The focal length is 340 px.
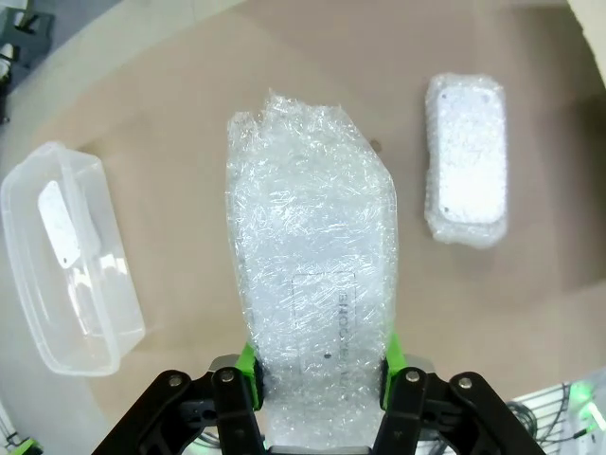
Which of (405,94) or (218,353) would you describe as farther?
(218,353)

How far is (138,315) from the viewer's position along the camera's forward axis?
0.462 metres

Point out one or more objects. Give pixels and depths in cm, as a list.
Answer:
- wrapped clock (312, 257): 10.7 cm

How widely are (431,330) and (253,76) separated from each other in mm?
376

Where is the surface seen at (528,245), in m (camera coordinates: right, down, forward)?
(0.263, 0.011, 0.340)

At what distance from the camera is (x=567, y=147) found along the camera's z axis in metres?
0.312

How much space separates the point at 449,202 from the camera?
0.309 meters

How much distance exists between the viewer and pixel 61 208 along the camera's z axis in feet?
1.407

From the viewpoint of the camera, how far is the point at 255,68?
15.25 inches

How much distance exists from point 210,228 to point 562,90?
0.481m

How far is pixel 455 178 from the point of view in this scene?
0.304m

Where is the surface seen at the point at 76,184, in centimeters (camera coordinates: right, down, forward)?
(-29.1, -6.6, 36.9)

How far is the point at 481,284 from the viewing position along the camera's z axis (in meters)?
0.359

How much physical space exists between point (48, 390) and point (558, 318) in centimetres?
278.6

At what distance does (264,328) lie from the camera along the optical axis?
0.114 metres

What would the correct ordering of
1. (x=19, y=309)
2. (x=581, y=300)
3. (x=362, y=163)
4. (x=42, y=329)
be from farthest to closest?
1. (x=19, y=309)
2. (x=42, y=329)
3. (x=581, y=300)
4. (x=362, y=163)

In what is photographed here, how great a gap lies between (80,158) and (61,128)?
0.158 meters

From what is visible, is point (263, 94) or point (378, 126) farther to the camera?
point (263, 94)
